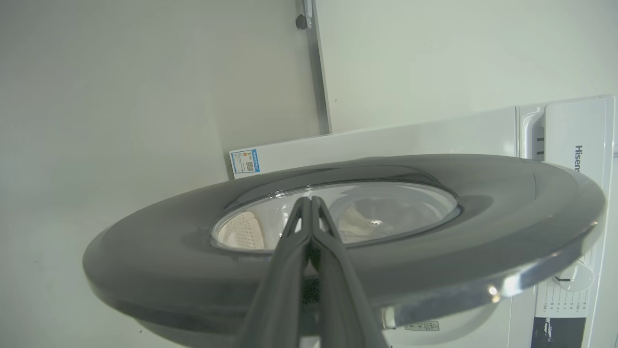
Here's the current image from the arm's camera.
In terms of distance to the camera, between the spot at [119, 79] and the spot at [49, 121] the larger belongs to the spot at [119, 79].
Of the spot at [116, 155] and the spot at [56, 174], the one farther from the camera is the spot at [116, 155].
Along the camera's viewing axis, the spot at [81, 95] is 45.6 cm out.
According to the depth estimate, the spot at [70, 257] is 42.1 cm from the camera.
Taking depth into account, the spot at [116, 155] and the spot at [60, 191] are 12.3 cm apart.
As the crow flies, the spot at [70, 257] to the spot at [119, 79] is 39.3 cm.
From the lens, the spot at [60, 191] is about 41.7 cm away.
